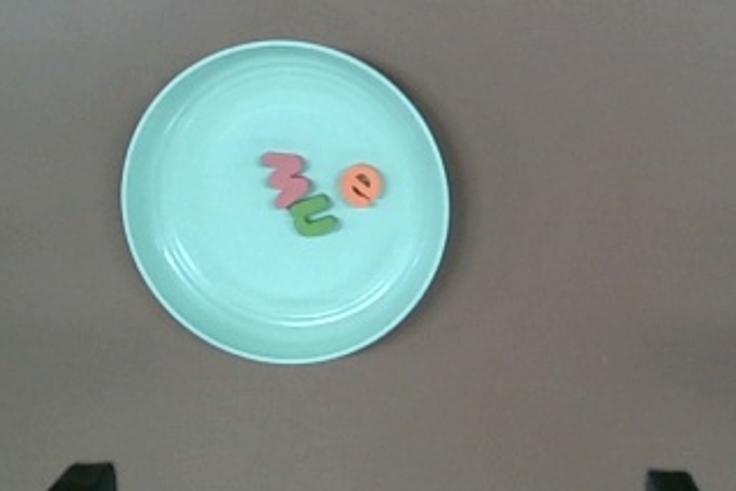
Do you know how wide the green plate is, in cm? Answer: 20.0
